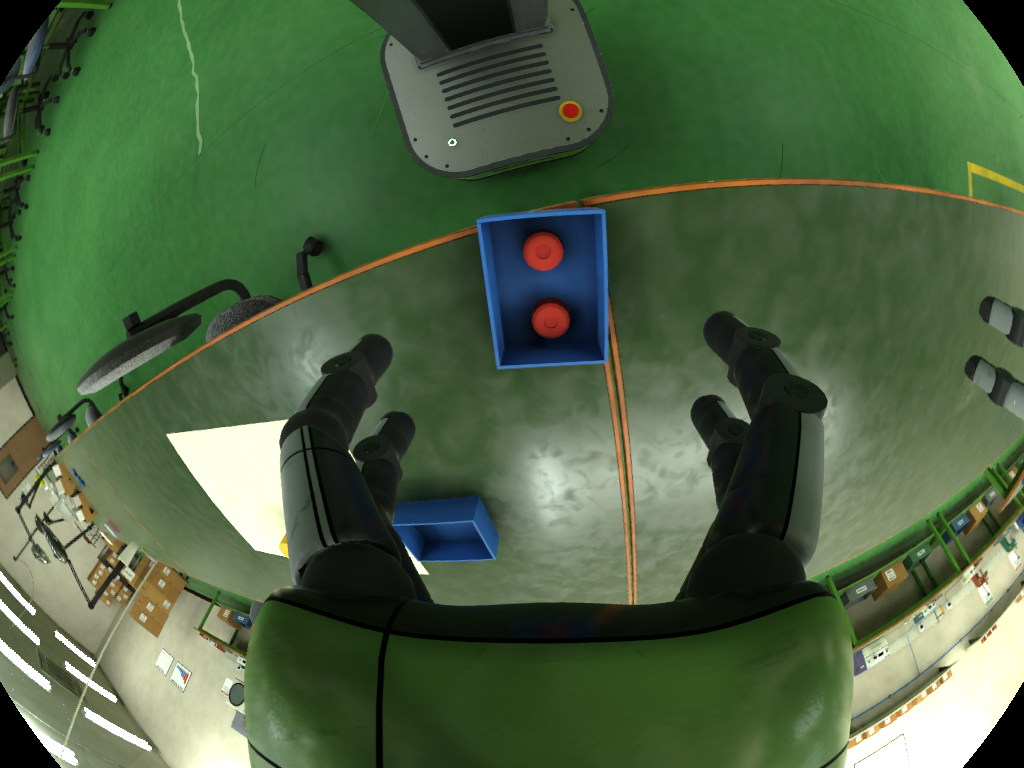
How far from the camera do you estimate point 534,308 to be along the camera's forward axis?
0.960 ft

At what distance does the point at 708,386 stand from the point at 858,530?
25.42 inches

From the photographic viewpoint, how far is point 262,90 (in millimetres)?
696

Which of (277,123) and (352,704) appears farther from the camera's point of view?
(277,123)

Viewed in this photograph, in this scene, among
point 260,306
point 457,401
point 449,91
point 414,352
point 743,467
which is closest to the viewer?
point 743,467

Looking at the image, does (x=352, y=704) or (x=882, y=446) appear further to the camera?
(x=882, y=446)

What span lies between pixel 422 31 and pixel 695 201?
57.5 cm

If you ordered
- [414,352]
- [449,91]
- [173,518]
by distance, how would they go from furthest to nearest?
[173,518], [449,91], [414,352]

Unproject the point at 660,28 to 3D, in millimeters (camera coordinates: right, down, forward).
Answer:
(416, -996, 578)

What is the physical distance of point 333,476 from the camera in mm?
60

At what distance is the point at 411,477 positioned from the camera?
0.423 metres

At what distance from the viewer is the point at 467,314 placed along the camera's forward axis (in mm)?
310

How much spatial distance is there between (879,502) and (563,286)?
784mm

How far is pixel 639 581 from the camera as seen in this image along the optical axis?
524mm

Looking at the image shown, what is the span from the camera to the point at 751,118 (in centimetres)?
67.6

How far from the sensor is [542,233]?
0.253 metres

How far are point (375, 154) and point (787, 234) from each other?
3.410 ft

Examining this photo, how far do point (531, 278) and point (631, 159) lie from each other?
2.652ft

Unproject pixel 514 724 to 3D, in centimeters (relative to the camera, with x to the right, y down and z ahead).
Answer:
(0.0, 2.8, 2.0)

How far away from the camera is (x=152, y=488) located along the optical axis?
24.10 inches

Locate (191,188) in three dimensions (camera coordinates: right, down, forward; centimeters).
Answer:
(-128.5, -78.4, 85.9)

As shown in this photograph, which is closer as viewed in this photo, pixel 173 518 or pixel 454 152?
pixel 454 152

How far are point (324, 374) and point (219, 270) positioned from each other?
152.7 centimetres
